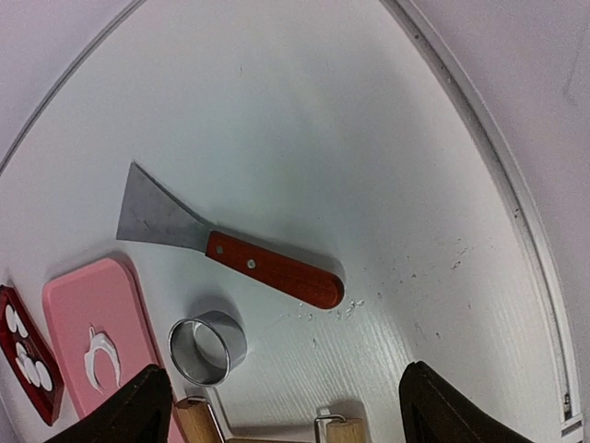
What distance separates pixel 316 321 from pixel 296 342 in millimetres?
25

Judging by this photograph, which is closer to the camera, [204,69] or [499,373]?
[499,373]

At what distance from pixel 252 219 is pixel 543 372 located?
0.269 meters

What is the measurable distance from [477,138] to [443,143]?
26 millimetres

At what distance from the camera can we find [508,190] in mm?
187

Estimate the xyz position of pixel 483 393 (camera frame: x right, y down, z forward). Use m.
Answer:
(0.151, 0.132, 0.188)

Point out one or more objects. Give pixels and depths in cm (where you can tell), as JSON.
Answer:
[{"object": "scraper", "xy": [230, 249], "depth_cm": 24.2}, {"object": "small metal ring cutter", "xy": [207, 348]}]

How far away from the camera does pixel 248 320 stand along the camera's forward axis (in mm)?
254

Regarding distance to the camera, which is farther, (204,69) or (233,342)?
(204,69)

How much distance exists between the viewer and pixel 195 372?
0.810 ft

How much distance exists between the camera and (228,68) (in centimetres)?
26.3

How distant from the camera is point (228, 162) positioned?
261 millimetres

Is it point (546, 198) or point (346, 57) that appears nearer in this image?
point (546, 198)

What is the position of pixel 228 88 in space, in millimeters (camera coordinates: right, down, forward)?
(-53, -119, 263)

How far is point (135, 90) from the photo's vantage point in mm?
305

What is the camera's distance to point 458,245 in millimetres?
200

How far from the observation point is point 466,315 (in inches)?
7.75

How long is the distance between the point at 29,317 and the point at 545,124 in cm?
70.6
